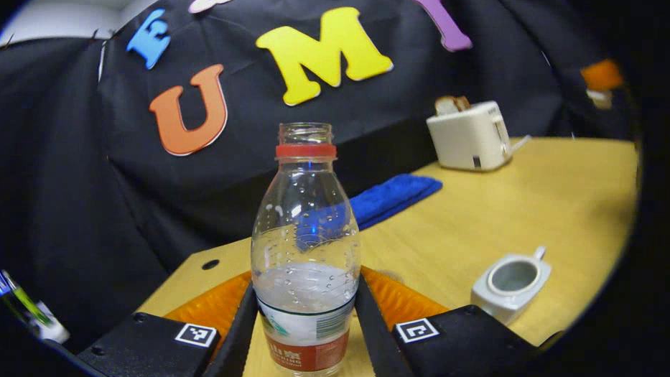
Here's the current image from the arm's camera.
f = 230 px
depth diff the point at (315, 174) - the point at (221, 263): -38.3 cm
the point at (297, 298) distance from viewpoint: 9.0 cm
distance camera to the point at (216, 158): 58.4 cm
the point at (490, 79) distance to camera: 54.1 cm
